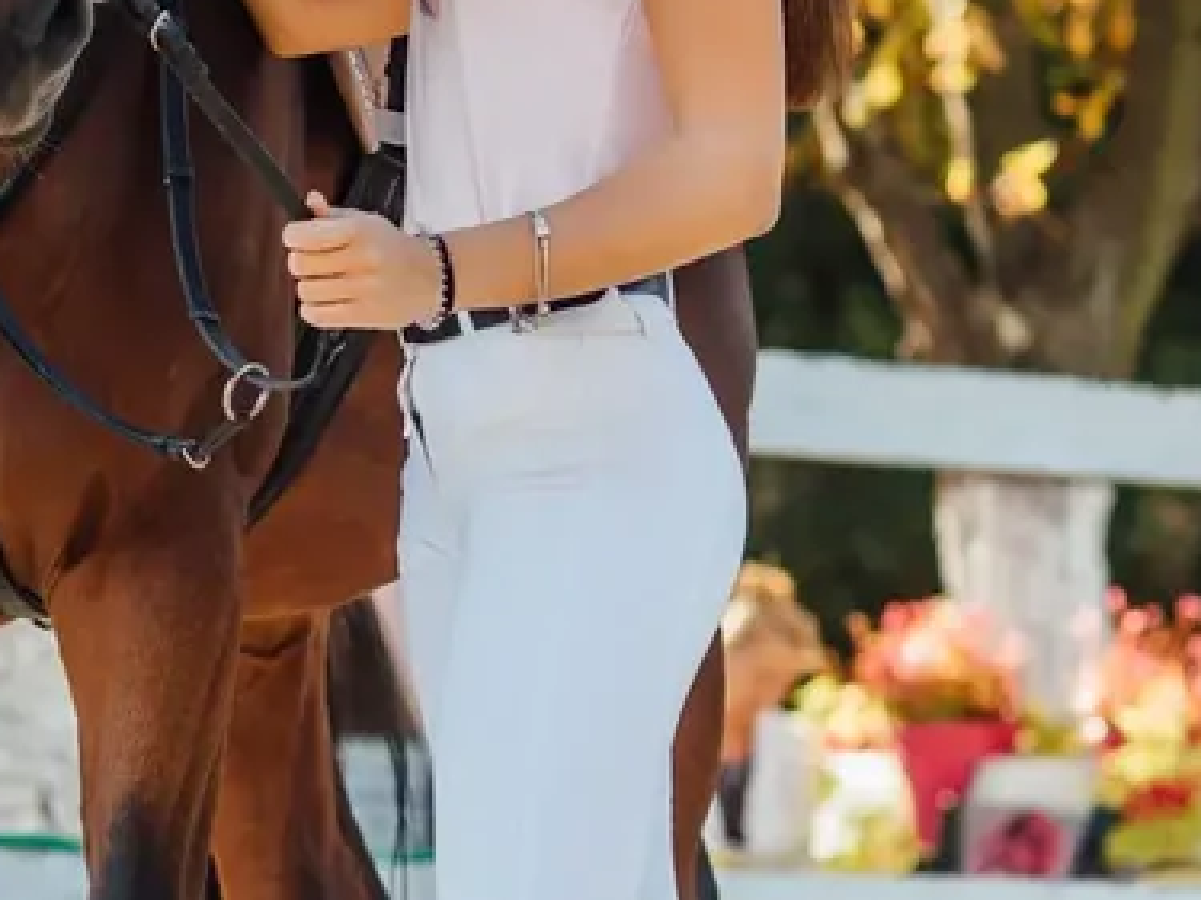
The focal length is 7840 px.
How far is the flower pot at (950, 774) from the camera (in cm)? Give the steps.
Opposite edges: (929, 720), (929, 858)
Real size ≈ 27.5 cm
Size in pixels = 858 - 720 = 138 px
Distance from the camera = focal length × real size / size in pixels = 7840 × 27.5 / 138 = 1562.3 cm
